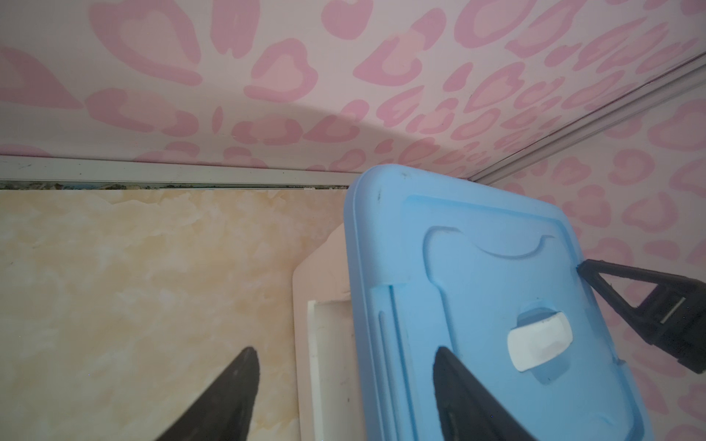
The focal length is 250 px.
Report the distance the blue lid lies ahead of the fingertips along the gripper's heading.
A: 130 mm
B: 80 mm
B: 80 mm
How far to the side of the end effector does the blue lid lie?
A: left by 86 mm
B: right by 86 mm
B: right by 86 mm
